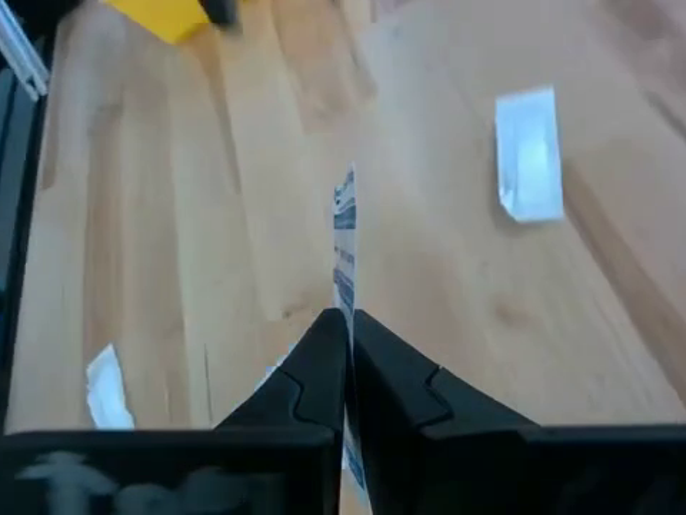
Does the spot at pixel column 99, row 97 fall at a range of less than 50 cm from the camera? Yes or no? yes
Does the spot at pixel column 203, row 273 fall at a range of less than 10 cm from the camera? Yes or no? no
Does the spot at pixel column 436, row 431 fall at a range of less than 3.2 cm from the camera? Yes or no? no
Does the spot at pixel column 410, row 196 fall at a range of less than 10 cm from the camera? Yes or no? no
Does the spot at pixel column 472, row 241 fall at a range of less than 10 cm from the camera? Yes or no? no
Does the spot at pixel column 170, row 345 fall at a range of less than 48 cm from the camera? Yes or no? yes
